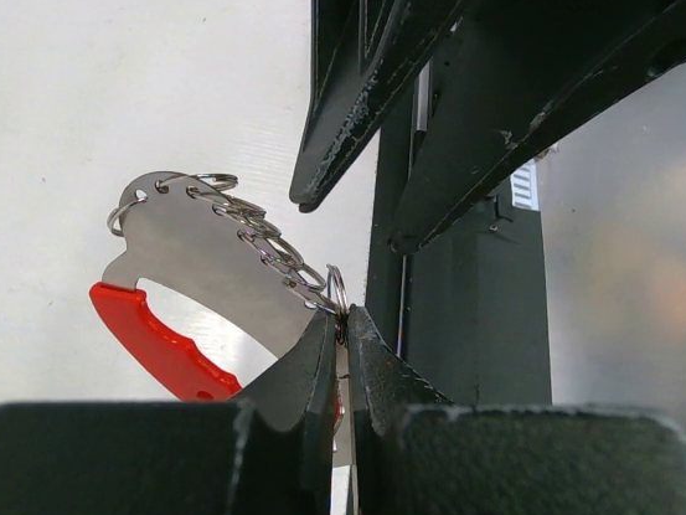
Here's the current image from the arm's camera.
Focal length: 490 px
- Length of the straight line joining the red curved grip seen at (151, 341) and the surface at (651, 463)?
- 17.2 cm
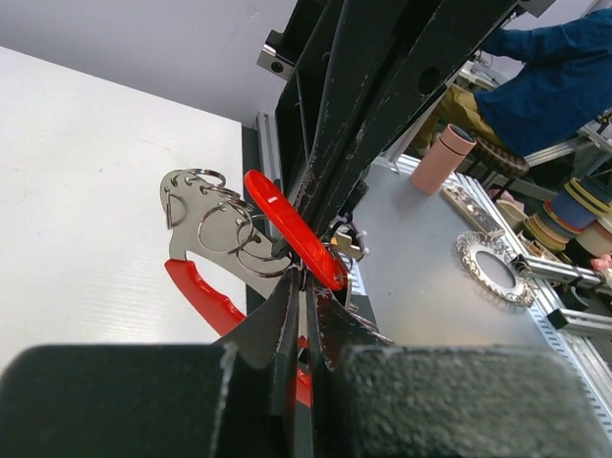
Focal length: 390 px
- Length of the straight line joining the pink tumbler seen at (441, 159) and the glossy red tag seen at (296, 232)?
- 68.5 cm
